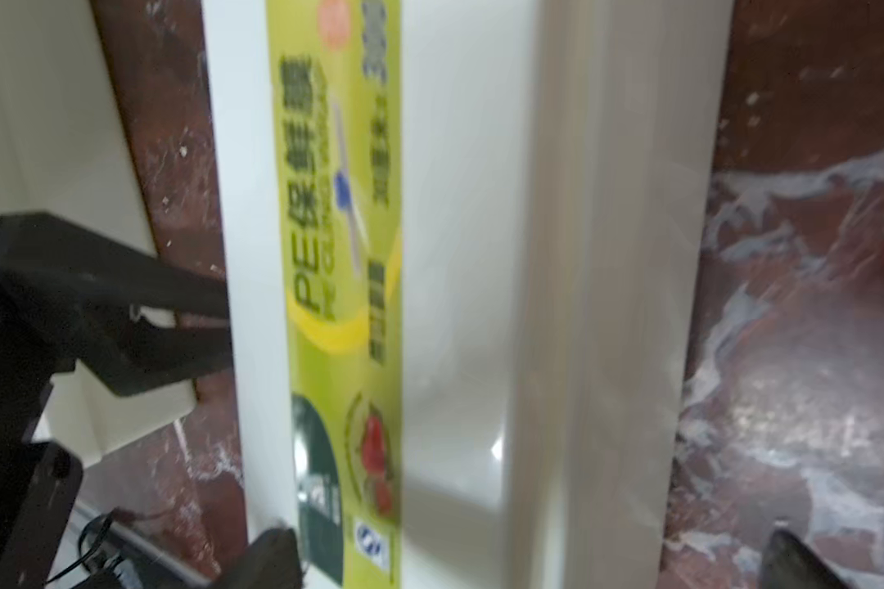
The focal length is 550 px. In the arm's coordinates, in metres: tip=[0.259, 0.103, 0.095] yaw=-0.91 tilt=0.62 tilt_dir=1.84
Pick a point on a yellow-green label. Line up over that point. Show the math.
Yellow-green label: at (340, 169)
Going straight down, the gripper lands at: (524, 552)
Gap right in the picture ≈ -0.032 m
Gap up in the picture ≈ 0.060 m
Picture right, in the arm's axes = (cos(yaw), sin(yaw)) = (cos(-0.91), sin(-0.91)) = (0.614, -0.790)
Picture up, in the arm's axes = (-sin(yaw), cos(yaw)) = (0.790, 0.614)
Move = gap right × picture right + gap up × picture up = -0.032 × (0.614, -0.790) + 0.060 × (0.790, 0.614) = (0.028, 0.062) m
New position = tip + move = (0.259, 0.103) + (0.028, 0.062) = (0.287, 0.165) m
Distance to move = √(0.028² + 0.062²) = 0.068 m
Lined up to begin with (within 0.02 m)? 0.068 ≥ 0.02, so no
